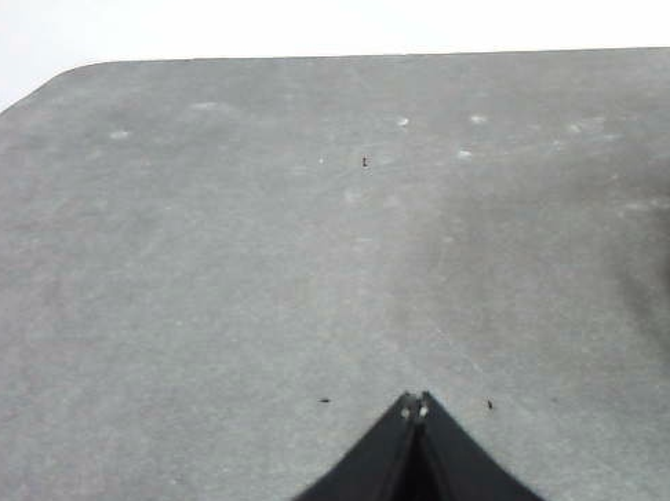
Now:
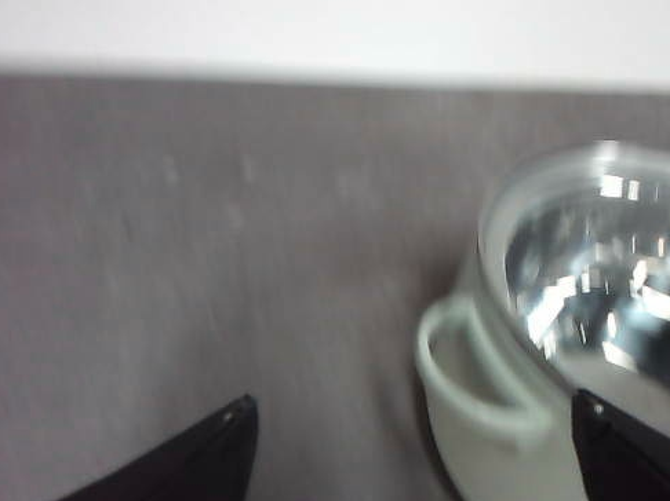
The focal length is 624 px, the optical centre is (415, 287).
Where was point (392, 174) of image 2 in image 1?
[629, 114]
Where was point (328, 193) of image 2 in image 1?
[558, 131]
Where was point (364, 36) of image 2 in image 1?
[593, 0]
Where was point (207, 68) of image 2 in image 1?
[435, 50]
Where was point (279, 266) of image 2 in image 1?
[508, 187]
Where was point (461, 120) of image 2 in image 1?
out of view
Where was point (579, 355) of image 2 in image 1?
out of view
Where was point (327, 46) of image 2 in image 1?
[553, 15]
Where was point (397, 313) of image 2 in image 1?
[646, 226]
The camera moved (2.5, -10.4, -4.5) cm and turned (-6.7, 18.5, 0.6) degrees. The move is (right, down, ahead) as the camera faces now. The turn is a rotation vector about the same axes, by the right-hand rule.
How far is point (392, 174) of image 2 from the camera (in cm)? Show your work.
In image 1: (629, 114)
Lens distortion: small
Corrected for the turn = (629, 114) rotated by (6.7, -18.5, -0.6) degrees = (421, 43)
Disparity in y = 43 - 174 = -131 px
Pixels from centre = 43 - 287 = -244 px
Depth = (focal length · move down - pixels from centre · move ahead) / disparity = (624 · (-10.4) - (-244) · (-4.5)) / (-131) = (-6489.6 - 1098) / (-131) = -7587.6 / (-131) = 57.9 cm
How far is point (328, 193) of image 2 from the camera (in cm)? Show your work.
In image 1: (558, 131)
Lens distortion: small
Corrected for the turn = (558, 131) rotated by (6.7, -18.5, -0.6) degrees = (353, 54)
Disparity in y = 54 - 193 = -139 px
Pixels from centre = 54 - 287 = -233 px
Depth = (focal length · move down - pixels from centre · move ahead) / disparity = (624 · (-10.4) - (-233) · (-4.5)) / (-139) = (-6489.6 - 1048.5) / (-139) = -7538.1 / (-139) = 54.2 cm
